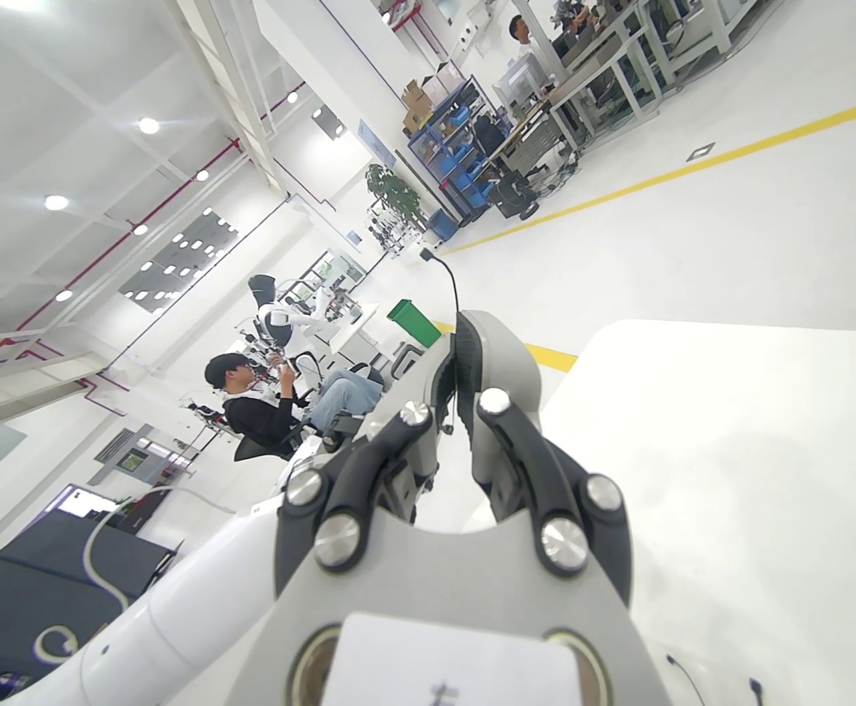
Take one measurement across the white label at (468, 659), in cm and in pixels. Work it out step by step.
Real size ~ 3.6 cm
Opposite edges: (334, 659), (574, 659)
Apparent size = 574 - 334 = 240 px
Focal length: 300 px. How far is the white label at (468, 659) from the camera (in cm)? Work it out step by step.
Depth = focal length * real size / apparent size = 300 * 3.6 / 240 = 4.5 cm
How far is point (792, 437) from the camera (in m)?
0.261
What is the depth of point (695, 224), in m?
1.503
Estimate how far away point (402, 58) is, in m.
3.987
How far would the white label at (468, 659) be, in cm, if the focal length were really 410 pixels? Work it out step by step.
Depth = focal length * real size / apparent size = 410 * 3.6 / 240 = 6.2 cm
